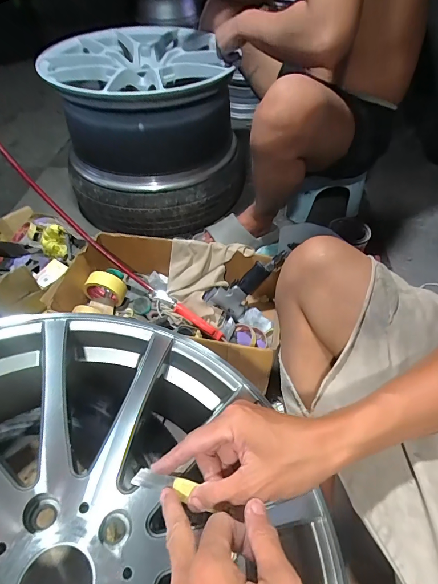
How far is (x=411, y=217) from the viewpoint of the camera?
3.763 feet

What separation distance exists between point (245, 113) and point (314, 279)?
1492 millimetres

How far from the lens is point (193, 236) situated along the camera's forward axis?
3.287 ft

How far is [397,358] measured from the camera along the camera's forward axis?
13.91 inches

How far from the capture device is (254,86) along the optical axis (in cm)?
108.5

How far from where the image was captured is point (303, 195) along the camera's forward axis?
103.2 centimetres

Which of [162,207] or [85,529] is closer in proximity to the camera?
[85,529]

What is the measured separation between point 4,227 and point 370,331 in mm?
1021

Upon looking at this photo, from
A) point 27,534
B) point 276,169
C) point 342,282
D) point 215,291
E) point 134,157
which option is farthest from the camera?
point 134,157

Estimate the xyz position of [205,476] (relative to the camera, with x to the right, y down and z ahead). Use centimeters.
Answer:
(-1.2, 16.8, 30.3)

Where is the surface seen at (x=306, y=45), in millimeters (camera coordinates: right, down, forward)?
(162, -457, 616)

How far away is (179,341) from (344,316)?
202mm

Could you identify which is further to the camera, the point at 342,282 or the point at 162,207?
the point at 162,207

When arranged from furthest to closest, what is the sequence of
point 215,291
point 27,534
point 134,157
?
point 134,157 → point 215,291 → point 27,534

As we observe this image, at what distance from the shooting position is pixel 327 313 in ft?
1.35

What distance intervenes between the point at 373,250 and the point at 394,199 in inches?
13.63

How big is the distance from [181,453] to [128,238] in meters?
0.63

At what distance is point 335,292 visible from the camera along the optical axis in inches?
15.82

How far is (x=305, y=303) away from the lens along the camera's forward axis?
42.2cm

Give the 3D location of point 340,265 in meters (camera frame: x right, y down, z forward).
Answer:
(0.147, -0.032, 0.403)

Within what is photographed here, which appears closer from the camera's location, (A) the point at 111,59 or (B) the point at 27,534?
(B) the point at 27,534

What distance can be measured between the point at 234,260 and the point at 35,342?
0.52 metres

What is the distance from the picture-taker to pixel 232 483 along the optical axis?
27.2 centimetres
